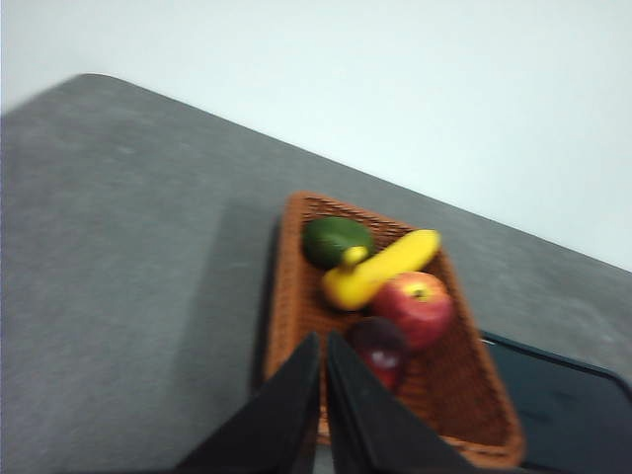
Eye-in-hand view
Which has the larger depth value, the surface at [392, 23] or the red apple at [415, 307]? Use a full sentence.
Between the surface at [392, 23] and the red apple at [415, 307], the greater distance from the camera belongs to the surface at [392, 23].

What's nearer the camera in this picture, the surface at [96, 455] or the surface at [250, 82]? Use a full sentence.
Of the surface at [250, 82] and the surface at [96, 455], the one nearer the lens is the surface at [96, 455].

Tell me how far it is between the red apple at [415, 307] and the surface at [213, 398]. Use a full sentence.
The segment joining the red apple at [415, 307] and the surface at [213, 398] has a length of 17.8 centimeters.

